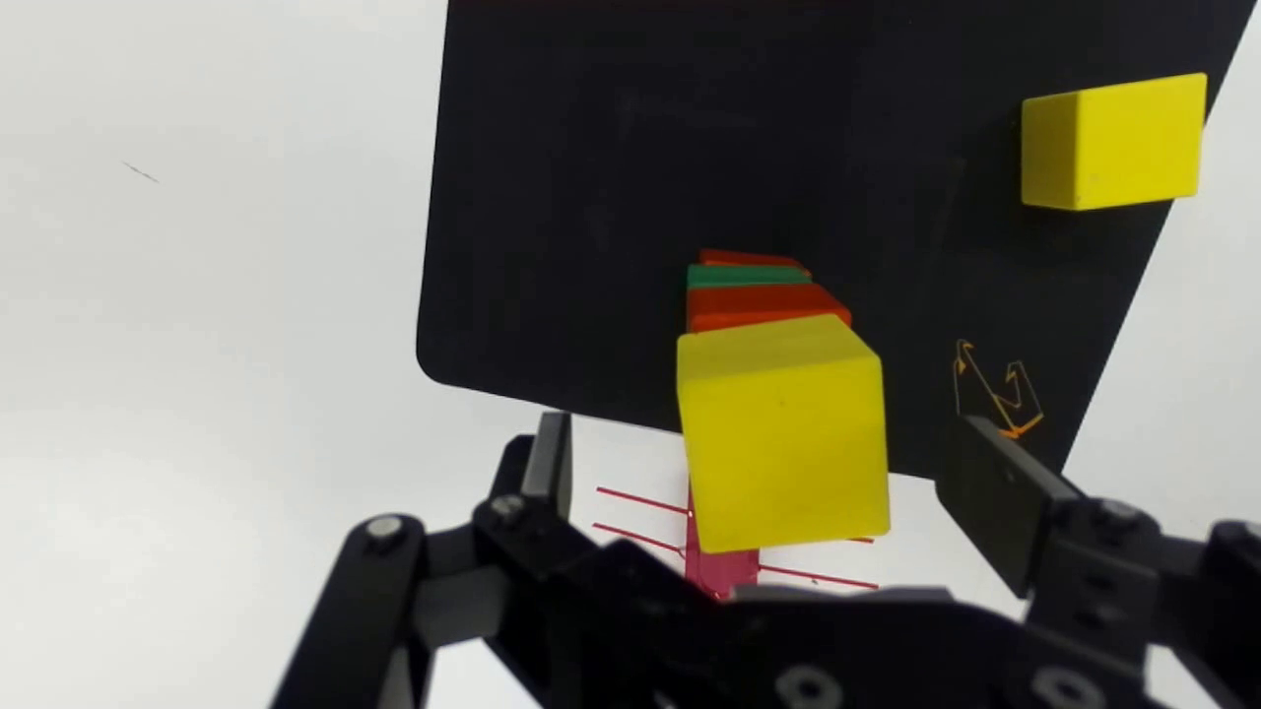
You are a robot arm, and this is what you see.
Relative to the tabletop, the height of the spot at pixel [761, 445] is 204 millimetres.
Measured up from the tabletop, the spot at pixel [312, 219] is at 0 millimetres.
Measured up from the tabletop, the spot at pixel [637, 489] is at 0 millimetres.
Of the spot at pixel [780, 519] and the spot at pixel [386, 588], the spot at pixel [386, 588] is higher.
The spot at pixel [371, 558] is 278 millimetres above the tabletop.
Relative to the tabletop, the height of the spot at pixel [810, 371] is 205 millimetres.
